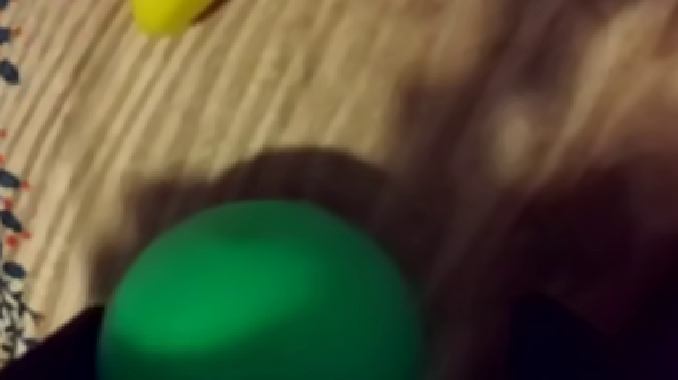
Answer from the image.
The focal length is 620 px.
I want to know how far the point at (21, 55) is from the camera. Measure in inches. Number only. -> 5.2
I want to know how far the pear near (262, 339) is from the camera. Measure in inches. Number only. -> 3.6
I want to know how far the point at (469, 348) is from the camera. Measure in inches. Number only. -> 5.5
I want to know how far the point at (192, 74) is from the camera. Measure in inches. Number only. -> 5.2
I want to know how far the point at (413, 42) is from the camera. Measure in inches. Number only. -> 4.9
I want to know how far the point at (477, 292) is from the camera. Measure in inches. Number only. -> 5.3
